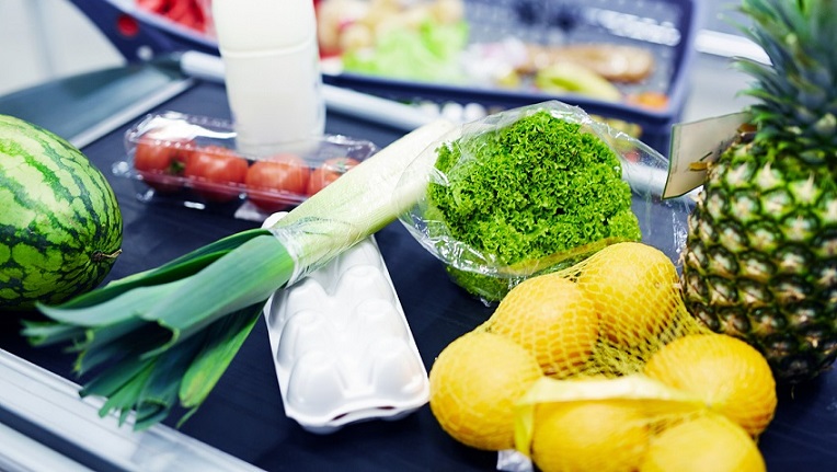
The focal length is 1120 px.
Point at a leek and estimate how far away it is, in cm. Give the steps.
Pixel: (220, 291)
Opposite edges: (82, 387), (450, 130)
Size in pixels = √((450 - 82)² + (387 - 130)²) = 449 px
True size ≈ 31.6 cm
Distance = focal length × true size / size in pixels = 1120 × 31.6 / 449 = 78.8 cm
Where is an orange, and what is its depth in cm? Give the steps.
Pixel: (720, 377)
Opposite edges: (661, 348), (776, 404)
Size in pixels = √((776 - 661)² + (404 - 348)²) = 128 px
True size ≈ 8.6 cm
Distance = focal length × true size / size in pixels = 1120 × 8.6 / 128 = 75.2 cm
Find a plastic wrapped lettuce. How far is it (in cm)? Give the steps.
Pixel: (538, 197)
Opposite edges: (400, 215), (685, 202)
Size in pixels = √((685 - 400)² + (215 - 202)²) = 285 px
True size ≈ 23.0 cm
Distance = focal length × true size / size in pixels = 1120 × 23.0 / 285 = 90.4 cm
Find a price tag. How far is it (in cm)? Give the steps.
Pixel: (698, 150)
Opposite edges: (663, 197), (741, 112)
Size in pixels = √((741 - 663)² + (197 - 112)²) = 115 px
True size ≈ 8.5 cm
Distance = focal length × true size / size in pixels = 1120 × 8.5 / 115 = 82.8 cm
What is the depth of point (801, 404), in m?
0.828
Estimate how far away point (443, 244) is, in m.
0.917
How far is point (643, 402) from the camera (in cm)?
72.3
